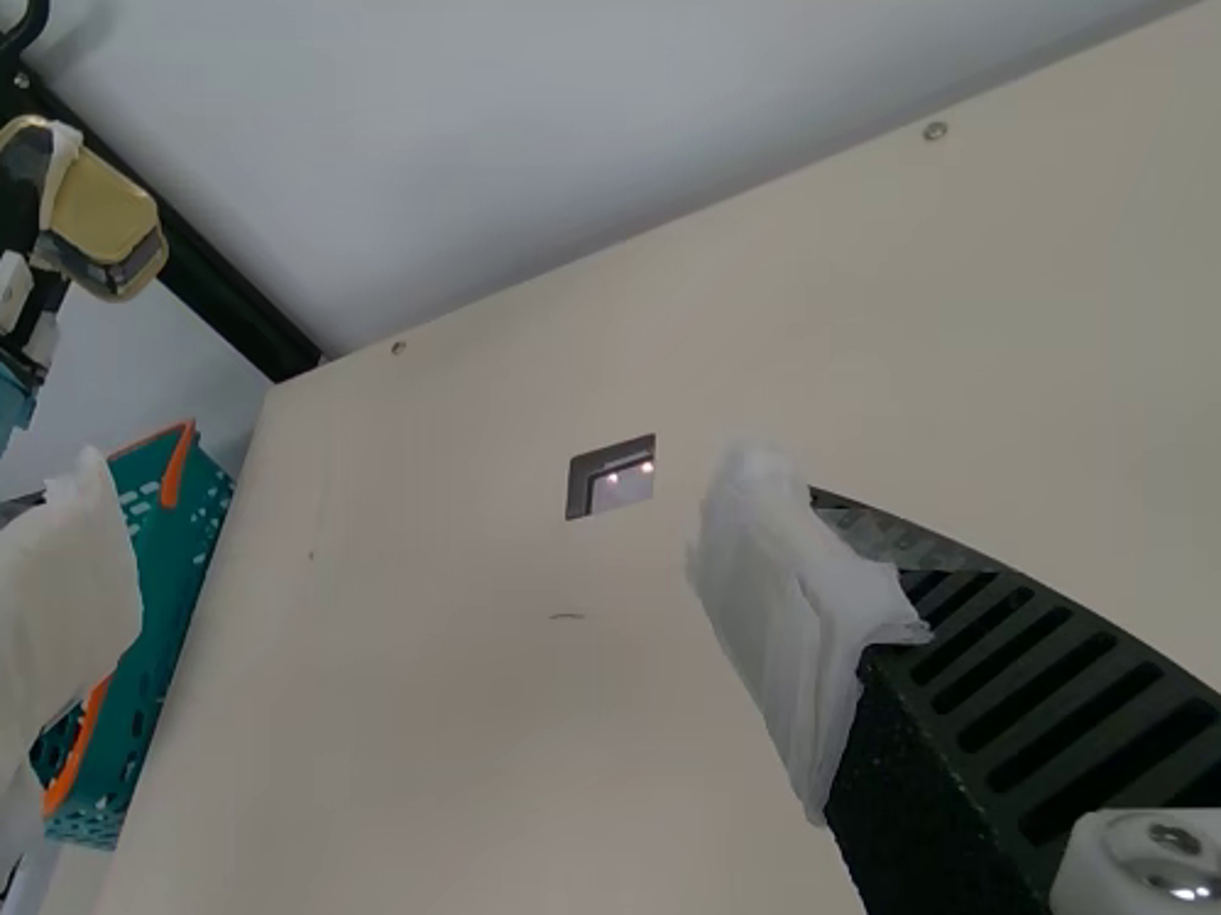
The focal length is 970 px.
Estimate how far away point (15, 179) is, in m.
0.497
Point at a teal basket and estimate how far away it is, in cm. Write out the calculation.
Pixel: (172, 492)
Edges: (73, 841), (185, 425)
Apparent size = sqrt((185 - 73)^2 + (841 - 425)^2) = 431 px
Real size: about 37.0 cm
Distance from the camera = focal length * real size / apparent size = 970 * 37.0 / 431 = 83.3 cm
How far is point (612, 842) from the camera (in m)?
0.479
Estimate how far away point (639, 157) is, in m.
0.722
